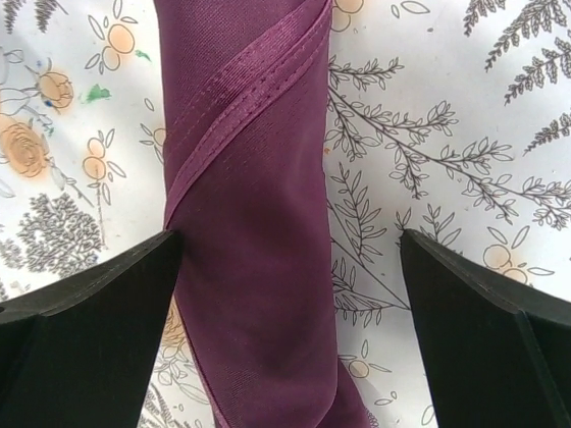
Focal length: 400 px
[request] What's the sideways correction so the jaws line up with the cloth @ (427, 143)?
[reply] right by 4.8 cm
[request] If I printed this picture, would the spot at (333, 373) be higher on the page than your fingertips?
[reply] no
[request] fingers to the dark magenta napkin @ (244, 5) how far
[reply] 8.1 cm
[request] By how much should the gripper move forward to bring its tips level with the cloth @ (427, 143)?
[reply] 2.1 cm
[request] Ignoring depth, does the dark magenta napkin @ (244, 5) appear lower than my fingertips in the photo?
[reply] no
